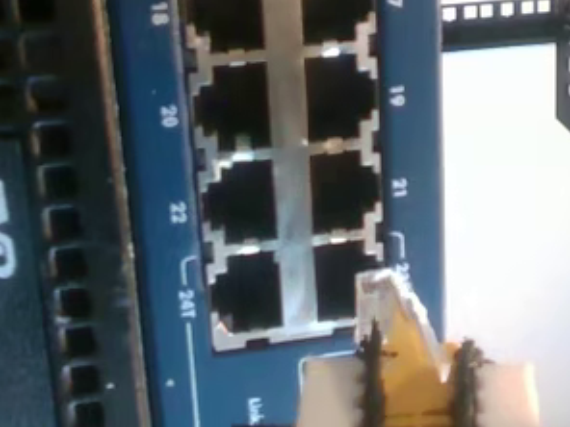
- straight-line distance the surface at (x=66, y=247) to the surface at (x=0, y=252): 0.3 inches.
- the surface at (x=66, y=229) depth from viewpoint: 6.3 inches.
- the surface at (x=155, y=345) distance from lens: 7.0 inches.
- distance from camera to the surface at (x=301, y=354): 7.3 inches.
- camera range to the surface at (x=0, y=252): 6.3 inches.
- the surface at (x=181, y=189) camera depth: 6.7 inches.
